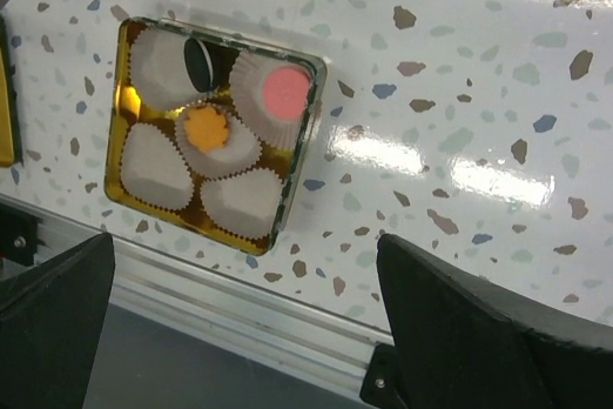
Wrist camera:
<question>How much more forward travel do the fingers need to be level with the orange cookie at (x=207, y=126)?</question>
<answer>9.0in</answer>
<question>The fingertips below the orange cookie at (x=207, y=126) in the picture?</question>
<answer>yes</answer>
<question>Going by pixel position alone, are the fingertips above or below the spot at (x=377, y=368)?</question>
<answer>above</answer>
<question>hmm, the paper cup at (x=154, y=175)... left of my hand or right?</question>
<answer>left</answer>
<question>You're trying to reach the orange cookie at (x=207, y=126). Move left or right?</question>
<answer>left</answer>
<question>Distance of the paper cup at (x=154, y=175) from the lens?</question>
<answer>18.1in</answer>
